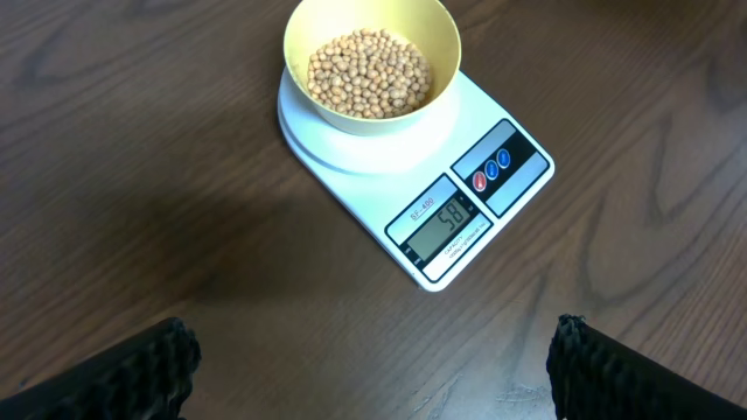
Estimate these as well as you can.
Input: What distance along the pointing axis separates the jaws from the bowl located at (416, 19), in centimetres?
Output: For the fingertips to be even with the bowl located at (416, 19), the arm must advance 24.2 cm.
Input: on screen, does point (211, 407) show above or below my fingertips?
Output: In the image, point (211, 407) is below the fingertips.
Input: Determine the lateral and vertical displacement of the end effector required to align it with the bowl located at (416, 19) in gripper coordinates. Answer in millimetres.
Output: Aligning the claw with the bowl located at (416, 19) in the gripper frame takes 30 mm right and 76 mm up.
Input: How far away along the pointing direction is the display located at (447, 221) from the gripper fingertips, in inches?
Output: For the fingertips to be even with the display located at (447, 221), the arm must advance 7.2 in.
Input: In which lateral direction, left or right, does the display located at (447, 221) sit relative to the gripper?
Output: Compared with the jaws, the display located at (447, 221) is off to the right.
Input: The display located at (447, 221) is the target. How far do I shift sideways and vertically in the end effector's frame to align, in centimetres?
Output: In the gripper's frame, pointing the fingers straight at the display located at (447, 221) calls for a shift of 5.5 cm right and 6.2 cm down.
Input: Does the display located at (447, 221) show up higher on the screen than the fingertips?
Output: Yes.
